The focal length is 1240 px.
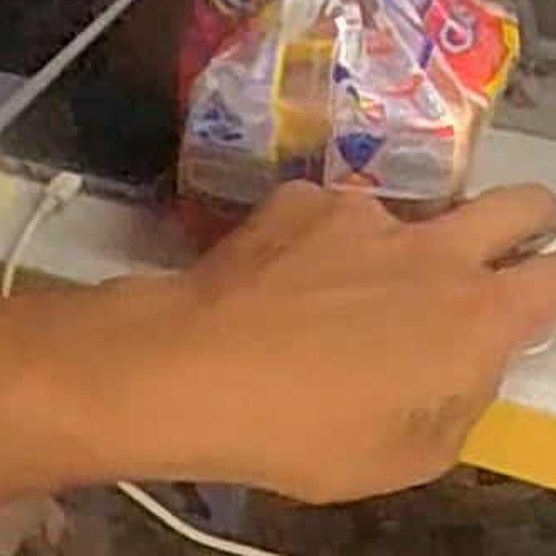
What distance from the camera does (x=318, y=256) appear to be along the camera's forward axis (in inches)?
13.97

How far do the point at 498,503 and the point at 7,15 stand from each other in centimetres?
59.4

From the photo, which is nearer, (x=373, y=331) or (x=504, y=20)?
(x=373, y=331)

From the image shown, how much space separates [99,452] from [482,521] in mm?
844

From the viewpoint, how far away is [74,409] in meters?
0.323

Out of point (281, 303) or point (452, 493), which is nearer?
point (281, 303)

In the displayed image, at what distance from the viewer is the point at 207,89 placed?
1.409ft

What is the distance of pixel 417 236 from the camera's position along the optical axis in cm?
36.9

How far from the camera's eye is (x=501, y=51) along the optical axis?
44.2 centimetres

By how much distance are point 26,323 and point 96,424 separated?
0.039 meters

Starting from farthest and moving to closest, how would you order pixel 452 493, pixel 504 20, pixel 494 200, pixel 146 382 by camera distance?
pixel 452 493 → pixel 504 20 → pixel 494 200 → pixel 146 382

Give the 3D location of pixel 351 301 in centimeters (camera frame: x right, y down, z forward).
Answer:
(2.1, 0.7, 34.9)

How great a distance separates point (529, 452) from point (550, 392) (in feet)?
0.072

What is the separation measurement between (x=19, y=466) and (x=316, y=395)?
8.1 cm

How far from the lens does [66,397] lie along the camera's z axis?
0.323m

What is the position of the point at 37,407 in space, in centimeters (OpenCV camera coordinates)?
(-6.1, 3.3, 32.4)

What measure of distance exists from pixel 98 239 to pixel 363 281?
16.1 cm

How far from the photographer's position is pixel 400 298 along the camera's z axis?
0.353 meters

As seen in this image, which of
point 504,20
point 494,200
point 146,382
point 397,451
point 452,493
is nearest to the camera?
point 146,382

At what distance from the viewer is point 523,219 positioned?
0.420m

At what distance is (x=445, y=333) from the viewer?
35.2 centimetres

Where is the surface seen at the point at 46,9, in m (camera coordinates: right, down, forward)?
(-0.177, -0.206, 0.952)

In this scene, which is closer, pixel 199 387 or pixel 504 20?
pixel 199 387
